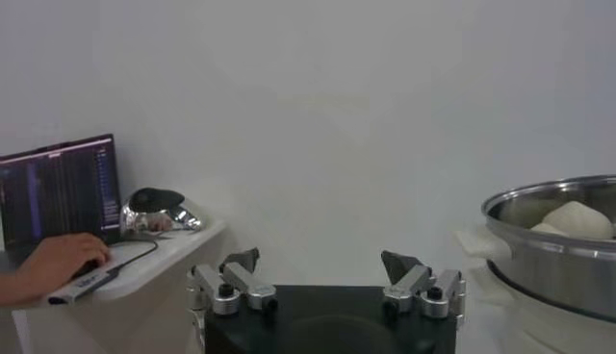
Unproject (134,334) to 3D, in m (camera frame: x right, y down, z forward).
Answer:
(-0.460, 0.408, 0.822)

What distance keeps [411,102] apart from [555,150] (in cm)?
28.9

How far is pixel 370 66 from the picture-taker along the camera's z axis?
642 mm

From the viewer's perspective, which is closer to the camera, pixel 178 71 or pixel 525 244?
pixel 525 244

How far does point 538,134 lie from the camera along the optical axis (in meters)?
0.606

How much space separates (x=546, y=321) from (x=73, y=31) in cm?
103.3

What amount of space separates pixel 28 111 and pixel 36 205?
0.239 meters

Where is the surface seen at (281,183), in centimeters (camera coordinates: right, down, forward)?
(-6.2, 1.1, 70.0)

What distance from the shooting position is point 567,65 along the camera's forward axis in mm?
585

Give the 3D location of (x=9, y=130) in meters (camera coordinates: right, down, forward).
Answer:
(-0.771, -0.123, 0.805)

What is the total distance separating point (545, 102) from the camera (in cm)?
59.8

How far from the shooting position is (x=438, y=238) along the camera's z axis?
0.658 metres

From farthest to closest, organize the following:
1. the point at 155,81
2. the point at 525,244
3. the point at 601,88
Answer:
the point at 155,81 → the point at 601,88 → the point at 525,244

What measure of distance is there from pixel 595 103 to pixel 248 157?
685 millimetres

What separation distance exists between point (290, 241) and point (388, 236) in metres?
0.216

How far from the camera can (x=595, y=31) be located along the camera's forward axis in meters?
0.571

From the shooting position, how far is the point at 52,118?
780 millimetres

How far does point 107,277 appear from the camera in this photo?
0.439 m

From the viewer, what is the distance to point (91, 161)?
29.23 inches

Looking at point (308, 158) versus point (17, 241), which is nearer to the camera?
point (308, 158)

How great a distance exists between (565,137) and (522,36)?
209 millimetres

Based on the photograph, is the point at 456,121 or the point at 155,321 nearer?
the point at 456,121

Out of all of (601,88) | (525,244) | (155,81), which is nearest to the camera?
(525,244)
